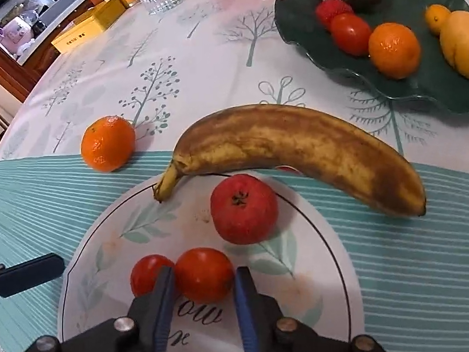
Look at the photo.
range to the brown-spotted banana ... 5 inches
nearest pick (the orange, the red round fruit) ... The red round fruit
